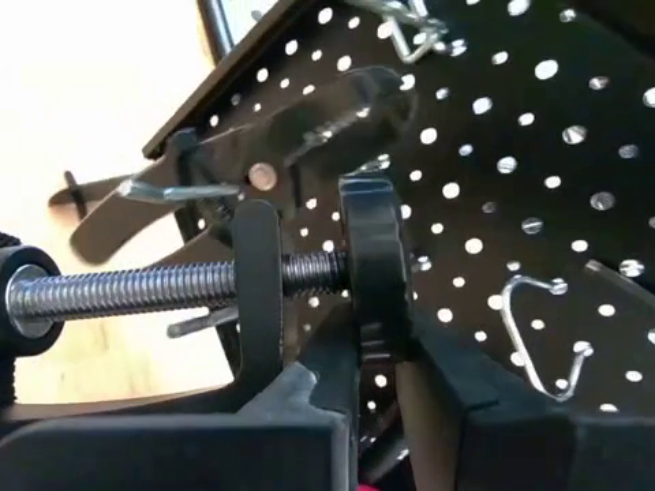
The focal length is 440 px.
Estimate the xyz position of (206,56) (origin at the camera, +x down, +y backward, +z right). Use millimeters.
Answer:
(-178, -416, -113)

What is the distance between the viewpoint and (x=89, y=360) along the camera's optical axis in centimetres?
25.8

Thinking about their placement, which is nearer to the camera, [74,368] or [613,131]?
[613,131]

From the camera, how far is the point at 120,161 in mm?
315

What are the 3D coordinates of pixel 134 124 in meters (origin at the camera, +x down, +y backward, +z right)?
(-0.091, -0.332, -0.145)

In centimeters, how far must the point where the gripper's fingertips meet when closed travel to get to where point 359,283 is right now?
2.6

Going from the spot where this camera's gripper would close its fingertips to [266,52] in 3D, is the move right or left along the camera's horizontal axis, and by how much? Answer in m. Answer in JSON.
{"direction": "left", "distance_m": 0.043}

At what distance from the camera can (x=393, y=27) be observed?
17.5cm

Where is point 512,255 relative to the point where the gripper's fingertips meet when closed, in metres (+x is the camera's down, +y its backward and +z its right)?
(-0.015, -0.065, 0.061)

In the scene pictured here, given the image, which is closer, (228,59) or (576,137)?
(576,137)

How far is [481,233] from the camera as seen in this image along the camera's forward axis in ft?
0.59

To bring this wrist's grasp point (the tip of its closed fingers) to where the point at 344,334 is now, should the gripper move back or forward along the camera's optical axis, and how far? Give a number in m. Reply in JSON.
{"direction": "back", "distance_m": 0.024}

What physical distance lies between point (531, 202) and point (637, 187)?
34mm

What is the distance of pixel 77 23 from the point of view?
0.33 metres

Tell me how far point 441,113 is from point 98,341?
231mm

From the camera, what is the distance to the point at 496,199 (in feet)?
0.57

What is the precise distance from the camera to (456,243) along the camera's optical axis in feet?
0.61

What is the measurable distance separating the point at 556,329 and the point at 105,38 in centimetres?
36.4

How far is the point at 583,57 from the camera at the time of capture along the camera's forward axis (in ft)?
0.47

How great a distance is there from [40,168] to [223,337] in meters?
0.16

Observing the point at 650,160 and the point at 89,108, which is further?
the point at 89,108

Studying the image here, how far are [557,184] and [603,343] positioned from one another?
2.41 inches

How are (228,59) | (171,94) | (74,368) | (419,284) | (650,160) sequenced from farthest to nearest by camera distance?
(171,94)
(74,368)
(228,59)
(419,284)
(650,160)

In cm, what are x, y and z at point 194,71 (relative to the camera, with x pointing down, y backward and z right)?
(-15.6, -39.7, -11.9)

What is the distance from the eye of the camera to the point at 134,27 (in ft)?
1.19

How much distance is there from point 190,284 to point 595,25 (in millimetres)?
148

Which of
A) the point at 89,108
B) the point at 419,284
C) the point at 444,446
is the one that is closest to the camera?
the point at 444,446
